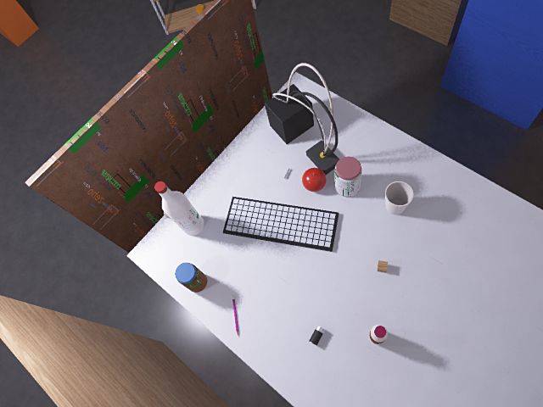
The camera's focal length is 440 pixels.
Answer this for the image: the bottle located at (x=377, y=334) closer to the camera than the point at (x=283, y=125)? Answer yes or no.

yes

Where along the depth axis is the point at (x=321, y=66), counting from the camera? No need to be exact. Answer in a sentence.

The distance from the camera to the point at (x=321, y=66) comes out to 267 cm.

How far from the jar located at (x=191, y=277) is the cup located at (x=398, y=197)? No need to be exact. Answer in a sentence.

The distance from the cup located at (x=398, y=197) to the jar located at (x=191, y=277) is 68 cm.

